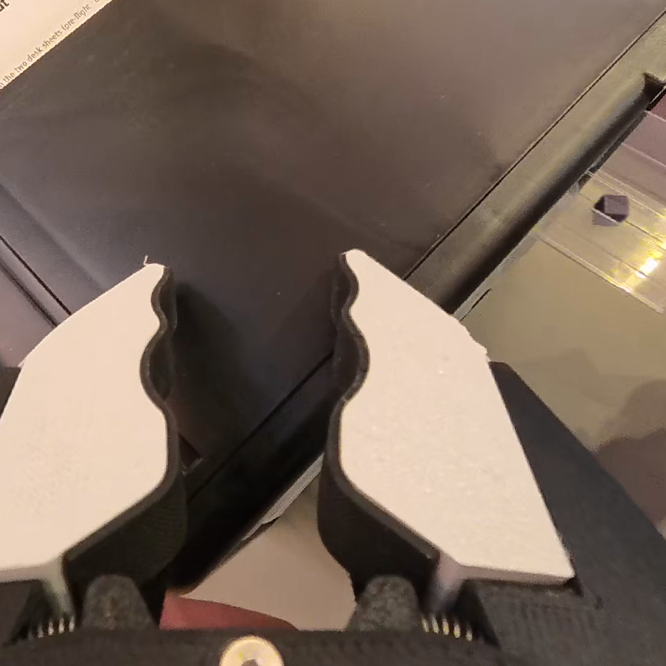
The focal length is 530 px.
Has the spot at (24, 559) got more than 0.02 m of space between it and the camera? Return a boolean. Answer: true
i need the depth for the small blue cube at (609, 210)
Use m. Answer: 0.228 m.
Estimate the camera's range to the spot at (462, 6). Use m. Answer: Looks like 0.172 m.
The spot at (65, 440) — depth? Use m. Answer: Close to 0.073 m.
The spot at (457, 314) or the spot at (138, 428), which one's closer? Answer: Pretty sure it's the spot at (138, 428).
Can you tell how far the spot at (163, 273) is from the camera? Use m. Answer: Close to 0.113 m.
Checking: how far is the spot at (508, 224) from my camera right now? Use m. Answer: 0.153 m, roughly.
